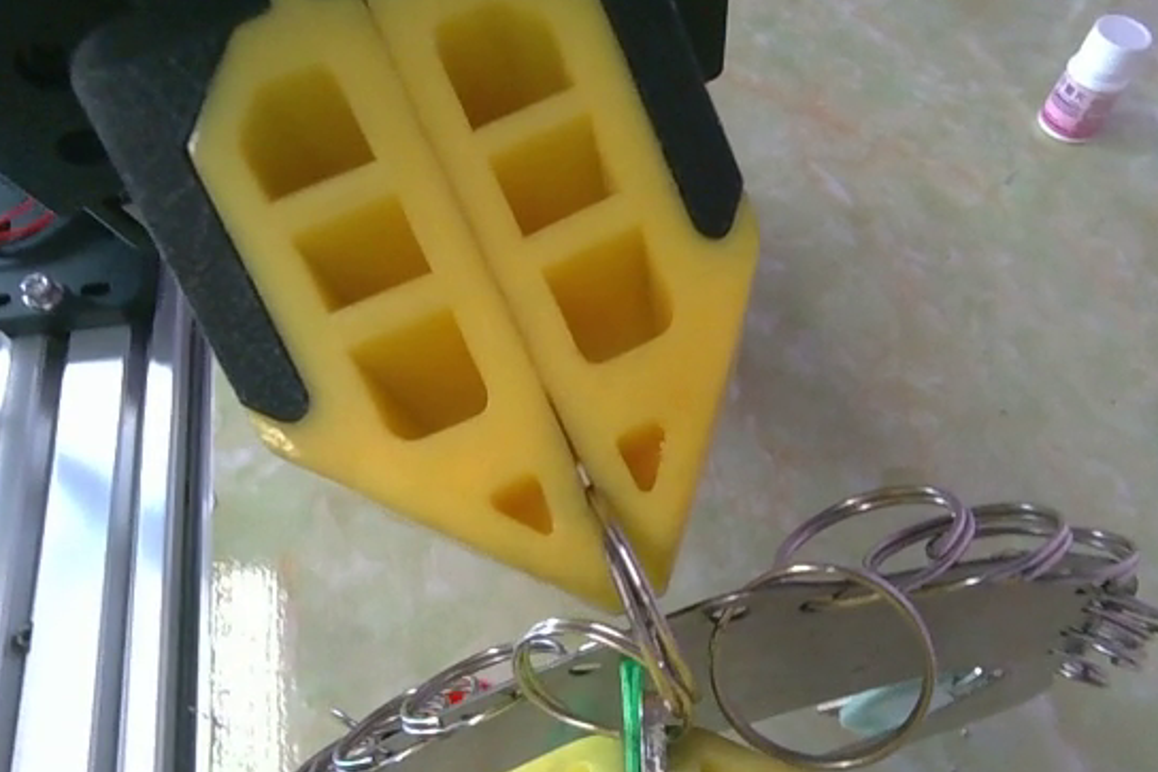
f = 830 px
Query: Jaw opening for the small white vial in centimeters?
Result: To grasp the small white vial, the gripper must open about 2.6 centimetres.
